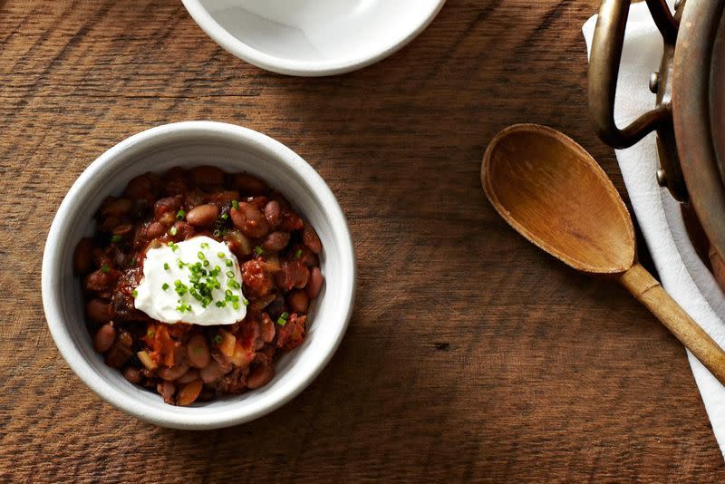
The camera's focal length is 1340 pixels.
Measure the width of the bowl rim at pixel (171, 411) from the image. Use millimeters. 129 millimeters
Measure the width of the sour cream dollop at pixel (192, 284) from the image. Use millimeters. 42 millimeters
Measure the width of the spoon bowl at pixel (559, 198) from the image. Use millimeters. 48 millimeters
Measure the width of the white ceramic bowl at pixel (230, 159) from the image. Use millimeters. 131 millimeters
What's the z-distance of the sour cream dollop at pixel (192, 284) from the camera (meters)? 0.553 meters
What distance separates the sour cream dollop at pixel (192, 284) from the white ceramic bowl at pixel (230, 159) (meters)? 0.065 meters
